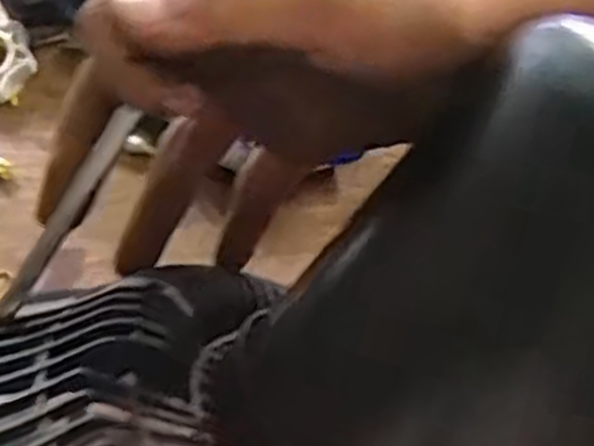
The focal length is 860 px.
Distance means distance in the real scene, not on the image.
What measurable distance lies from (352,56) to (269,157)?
69mm

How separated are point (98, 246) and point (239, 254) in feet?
0.638

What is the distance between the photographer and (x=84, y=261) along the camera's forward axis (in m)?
0.495

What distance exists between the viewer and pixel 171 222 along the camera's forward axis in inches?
12.01

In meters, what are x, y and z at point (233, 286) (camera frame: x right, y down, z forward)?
(-0.023, 0.023, 0.310)

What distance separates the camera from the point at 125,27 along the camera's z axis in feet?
0.724

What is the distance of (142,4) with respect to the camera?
0.731 feet

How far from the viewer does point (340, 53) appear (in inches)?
9.15

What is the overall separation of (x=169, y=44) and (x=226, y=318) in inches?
4.34

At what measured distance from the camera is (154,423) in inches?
9.01

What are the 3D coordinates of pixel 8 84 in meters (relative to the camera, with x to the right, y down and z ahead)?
(-0.172, -0.082, 0.528)

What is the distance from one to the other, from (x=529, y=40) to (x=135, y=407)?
0.471 feet

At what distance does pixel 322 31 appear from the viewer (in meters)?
0.228

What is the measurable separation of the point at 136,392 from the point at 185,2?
10.5 centimetres

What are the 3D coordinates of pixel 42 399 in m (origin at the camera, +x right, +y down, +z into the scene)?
(-0.067, 0.047, 0.226)

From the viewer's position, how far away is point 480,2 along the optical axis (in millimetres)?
234

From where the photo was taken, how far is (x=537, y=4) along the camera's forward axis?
24.4cm
